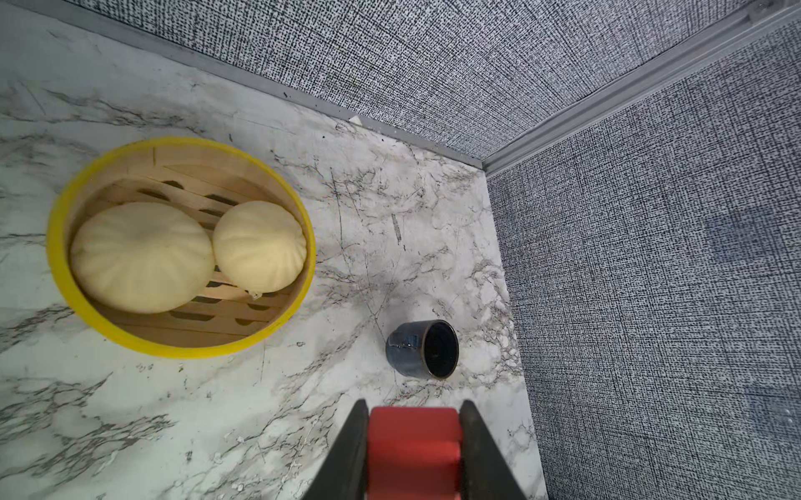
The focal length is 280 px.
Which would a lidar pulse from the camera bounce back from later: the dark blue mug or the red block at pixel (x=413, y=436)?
The dark blue mug.
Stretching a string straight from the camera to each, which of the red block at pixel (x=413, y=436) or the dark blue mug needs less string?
The red block.
